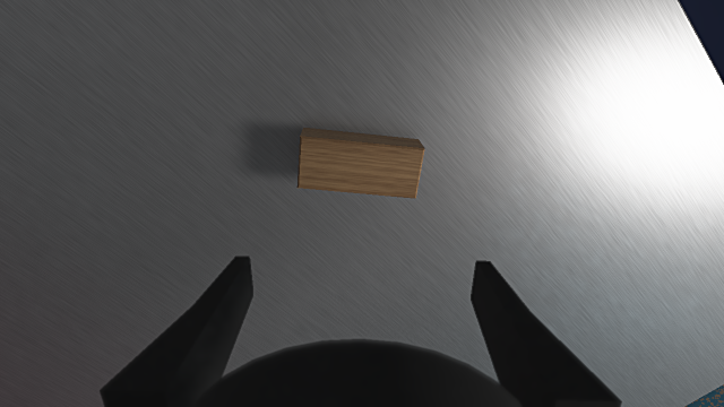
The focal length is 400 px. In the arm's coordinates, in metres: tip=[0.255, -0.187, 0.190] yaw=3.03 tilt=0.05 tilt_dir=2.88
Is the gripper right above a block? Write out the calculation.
Block: pixel (359, 163)
Going straight down, the gripper lands at: (352, 147)
Gap right in the picture ≈ 0.004 m
Gap up in the picture ≈ -0.011 m
Picture right, in the arm's axes = (cos(yaw), sin(yaw)) = (cos(3.03), sin(3.03)) = (-0.994, 0.111)
Picture up, in the arm's axes = (-sin(yaw), cos(yaw)) = (-0.111, -0.994)
Move = gap right * picture right + gap up * picture up = 0.004 * (-0.994, 0.111) + (-0.011) * (-0.111, -0.994) = (-0.003, 0.011) m
New position = tip + move = (0.255, -0.187) + (-0.003, 0.011) = (0.252, -0.176) m
Length of the move = sqrt((-0.003)^2 + 0.011^2) = 0.011 m
Lined up (within 0.02 m)? 0.011 < 0.02, so yes
